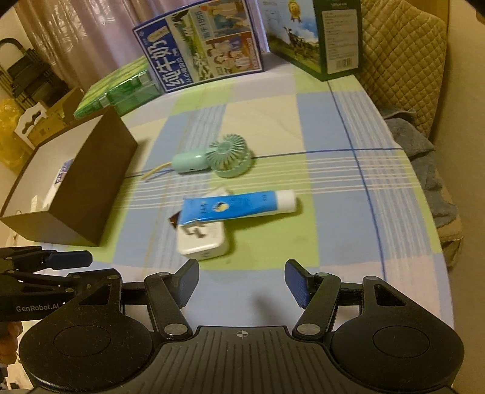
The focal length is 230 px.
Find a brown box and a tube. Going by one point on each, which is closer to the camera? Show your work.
Brown box: at (102, 147), depth ≈ 34.3 cm
Tube: at (280, 201), depth ≈ 26.4 cm
Depths: 26.4 < 34.3
Closer to the camera: tube
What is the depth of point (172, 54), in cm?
45.6
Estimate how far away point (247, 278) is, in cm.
25.1
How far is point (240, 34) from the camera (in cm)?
41.0
